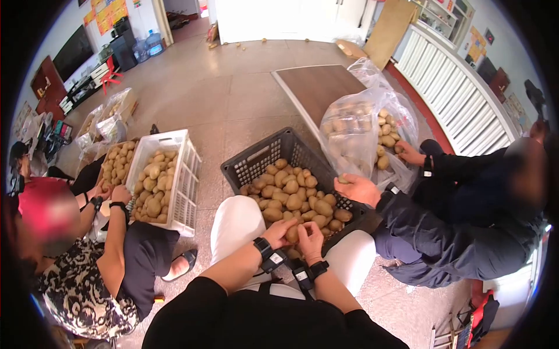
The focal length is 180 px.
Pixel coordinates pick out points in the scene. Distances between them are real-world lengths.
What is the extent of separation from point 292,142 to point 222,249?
547 mm

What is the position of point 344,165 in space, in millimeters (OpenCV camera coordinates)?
(242, -55, 664)

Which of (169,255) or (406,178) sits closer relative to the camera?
(169,255)

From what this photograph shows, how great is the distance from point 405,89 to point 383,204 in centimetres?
200.5

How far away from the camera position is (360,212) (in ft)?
2.026

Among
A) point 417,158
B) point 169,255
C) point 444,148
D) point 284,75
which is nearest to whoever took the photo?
point 169,255

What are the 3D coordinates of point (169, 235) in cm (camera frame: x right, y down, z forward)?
(-38.5, 19.2, 51.2)

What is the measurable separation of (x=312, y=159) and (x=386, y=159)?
0.335m

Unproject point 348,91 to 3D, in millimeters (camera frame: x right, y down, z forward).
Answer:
(396, -523, 916)

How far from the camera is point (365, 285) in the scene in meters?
0.727

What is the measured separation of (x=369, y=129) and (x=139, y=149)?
1.117 meters

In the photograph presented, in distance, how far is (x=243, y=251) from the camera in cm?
39.9

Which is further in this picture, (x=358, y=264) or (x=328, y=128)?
(x=328, y=128)

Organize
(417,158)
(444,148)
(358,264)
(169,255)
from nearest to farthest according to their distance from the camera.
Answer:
(358,264) → (169,255) → (417,158) → (444,148)

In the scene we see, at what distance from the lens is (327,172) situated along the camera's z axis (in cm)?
67.4

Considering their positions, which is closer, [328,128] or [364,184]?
[364,184]

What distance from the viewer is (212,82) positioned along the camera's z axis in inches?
54.11

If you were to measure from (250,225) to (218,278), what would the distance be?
0.183 meters

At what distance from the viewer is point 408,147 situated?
646 millimetres

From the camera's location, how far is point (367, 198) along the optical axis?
1.448 ft

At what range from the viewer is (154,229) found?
415 millimetres

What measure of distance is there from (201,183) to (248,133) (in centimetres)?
42.8

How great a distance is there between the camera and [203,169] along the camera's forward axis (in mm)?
966
